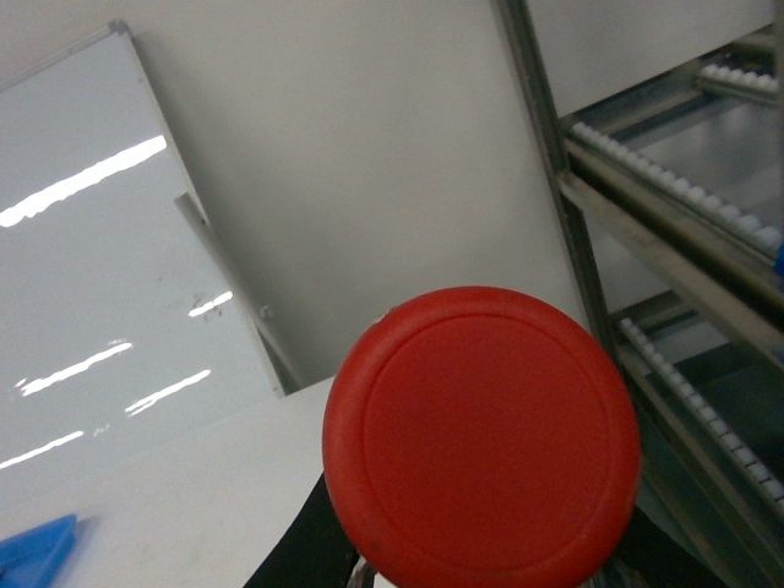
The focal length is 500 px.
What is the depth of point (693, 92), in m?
1.07
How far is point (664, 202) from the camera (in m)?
0.74
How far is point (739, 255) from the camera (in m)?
0.58
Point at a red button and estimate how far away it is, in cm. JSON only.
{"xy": [482, 439], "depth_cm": 6.4}
